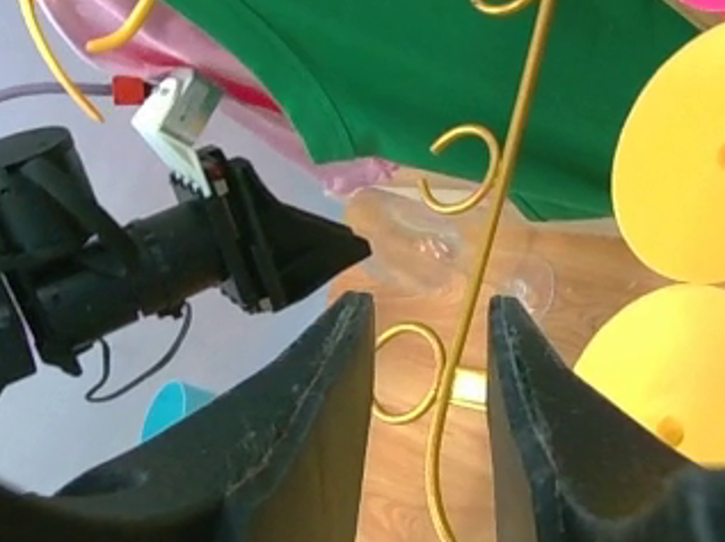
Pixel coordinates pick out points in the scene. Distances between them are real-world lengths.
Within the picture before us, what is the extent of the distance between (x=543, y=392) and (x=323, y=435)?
0.081 ft

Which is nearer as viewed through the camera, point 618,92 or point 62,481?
point 618,92

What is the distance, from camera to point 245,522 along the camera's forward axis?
67 millimetres

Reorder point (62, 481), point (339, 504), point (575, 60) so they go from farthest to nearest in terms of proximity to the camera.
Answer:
point (62, 481) > point (575, 60) > point (339, 504)

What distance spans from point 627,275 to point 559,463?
62.3 cm

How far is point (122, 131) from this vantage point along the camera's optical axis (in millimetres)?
947

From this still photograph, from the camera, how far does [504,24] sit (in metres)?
0.473

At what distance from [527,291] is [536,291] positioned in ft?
0.033

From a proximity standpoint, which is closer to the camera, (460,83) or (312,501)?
(312,501)

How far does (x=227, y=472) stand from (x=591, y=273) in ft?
2.150

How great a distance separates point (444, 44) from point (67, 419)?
0.662 m

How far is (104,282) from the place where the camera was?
0.534 m

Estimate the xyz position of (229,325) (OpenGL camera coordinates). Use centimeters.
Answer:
(-14.6, -6.0, -103.5)

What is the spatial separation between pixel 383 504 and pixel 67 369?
14.83 inches

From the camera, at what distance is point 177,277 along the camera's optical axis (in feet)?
1.812

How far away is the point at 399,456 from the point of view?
83.0 cm

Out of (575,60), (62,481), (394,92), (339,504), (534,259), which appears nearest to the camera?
(339,504)

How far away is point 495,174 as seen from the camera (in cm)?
29.8

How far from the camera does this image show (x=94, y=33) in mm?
451

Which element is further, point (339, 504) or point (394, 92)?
point (394, 92)

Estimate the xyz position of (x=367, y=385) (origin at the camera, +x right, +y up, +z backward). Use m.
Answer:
(0.001, -0.018, -0.144)

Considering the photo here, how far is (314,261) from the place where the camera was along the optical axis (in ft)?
1.957

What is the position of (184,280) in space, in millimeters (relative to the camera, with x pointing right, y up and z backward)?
(-105, -4, -554)
